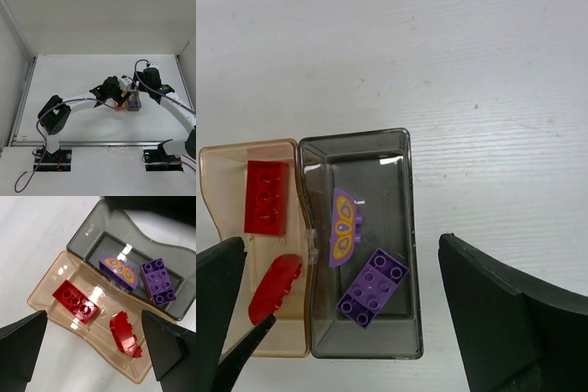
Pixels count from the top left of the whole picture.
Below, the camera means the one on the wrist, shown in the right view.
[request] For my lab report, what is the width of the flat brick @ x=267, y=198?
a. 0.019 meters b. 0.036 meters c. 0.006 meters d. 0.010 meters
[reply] b
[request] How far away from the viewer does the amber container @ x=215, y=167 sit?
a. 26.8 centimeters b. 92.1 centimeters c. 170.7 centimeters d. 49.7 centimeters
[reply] a
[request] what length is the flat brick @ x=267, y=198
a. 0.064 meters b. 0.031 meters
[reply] a
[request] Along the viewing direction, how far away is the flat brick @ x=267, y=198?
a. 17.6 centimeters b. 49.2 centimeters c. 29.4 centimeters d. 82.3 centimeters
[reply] c
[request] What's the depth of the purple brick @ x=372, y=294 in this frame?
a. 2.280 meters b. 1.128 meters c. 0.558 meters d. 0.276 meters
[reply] d
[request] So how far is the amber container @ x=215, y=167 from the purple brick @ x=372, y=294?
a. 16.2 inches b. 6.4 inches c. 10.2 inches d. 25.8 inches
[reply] b
